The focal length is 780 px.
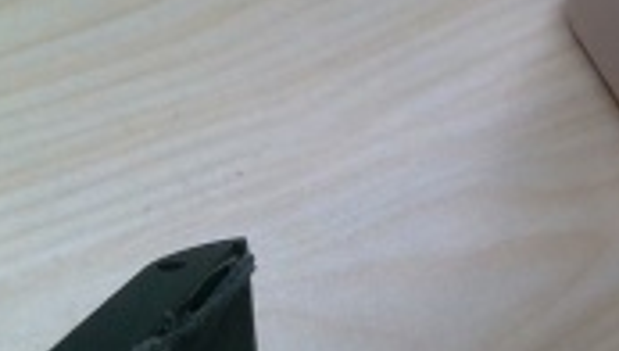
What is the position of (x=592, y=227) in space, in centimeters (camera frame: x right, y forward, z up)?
(7.4, 19.4, -1.3)

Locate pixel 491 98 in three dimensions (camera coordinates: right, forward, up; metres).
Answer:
(0.051, 0.214, 0.022)

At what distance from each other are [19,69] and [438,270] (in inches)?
4.83

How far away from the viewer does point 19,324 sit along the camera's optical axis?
7.70 inches

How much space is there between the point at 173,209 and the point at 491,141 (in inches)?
3.31

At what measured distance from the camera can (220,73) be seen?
224 millimetres

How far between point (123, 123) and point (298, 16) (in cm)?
5.6

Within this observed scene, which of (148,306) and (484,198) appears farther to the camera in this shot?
(484,198)

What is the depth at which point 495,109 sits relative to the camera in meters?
0.213

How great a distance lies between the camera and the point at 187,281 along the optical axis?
0.090 metres

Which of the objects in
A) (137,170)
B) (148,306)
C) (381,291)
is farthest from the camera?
(137,170)

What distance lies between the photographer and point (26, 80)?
22.7cm

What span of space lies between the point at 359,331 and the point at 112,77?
0.097 meters

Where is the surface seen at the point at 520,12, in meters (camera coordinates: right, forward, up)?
(0.062, 0.227, 0.048)

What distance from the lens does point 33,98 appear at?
22.4cm

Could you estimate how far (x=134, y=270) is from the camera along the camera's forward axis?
7.84 inches

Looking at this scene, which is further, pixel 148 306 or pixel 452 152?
pixel 452 152

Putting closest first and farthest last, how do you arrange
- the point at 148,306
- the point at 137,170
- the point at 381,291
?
the point at 148,306 → the point at 381,291 → the point at 137,170

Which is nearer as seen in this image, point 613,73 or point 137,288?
point 137,288

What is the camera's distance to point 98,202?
208 millimetres

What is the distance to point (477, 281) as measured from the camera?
190 mm

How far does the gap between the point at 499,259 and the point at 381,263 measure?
30mm

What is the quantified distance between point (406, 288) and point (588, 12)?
0.089 metres
